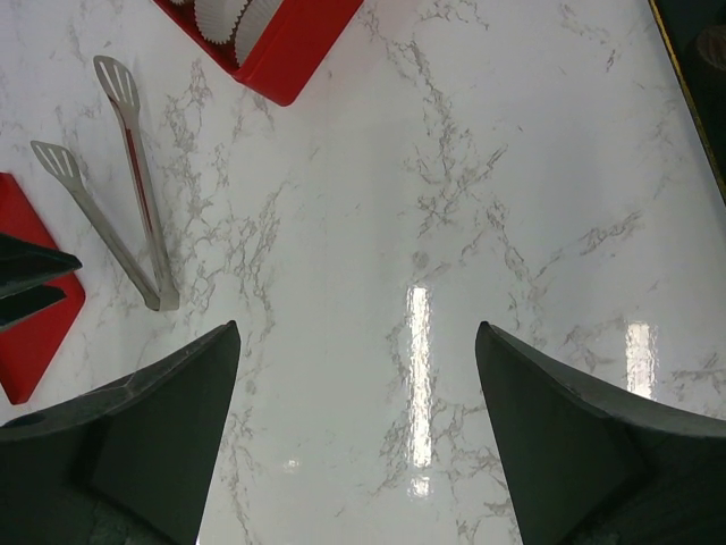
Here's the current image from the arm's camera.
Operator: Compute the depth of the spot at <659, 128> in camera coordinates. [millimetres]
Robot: 260
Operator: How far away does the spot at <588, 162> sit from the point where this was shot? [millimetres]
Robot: 277
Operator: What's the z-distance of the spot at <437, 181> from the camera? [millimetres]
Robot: 321
